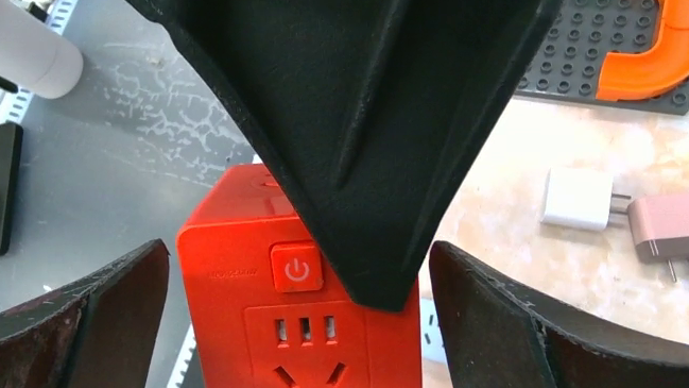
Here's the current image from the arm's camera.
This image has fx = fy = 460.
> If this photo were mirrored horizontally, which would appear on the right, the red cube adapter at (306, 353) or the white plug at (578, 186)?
the red cube adapter
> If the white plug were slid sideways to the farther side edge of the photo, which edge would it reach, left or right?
left
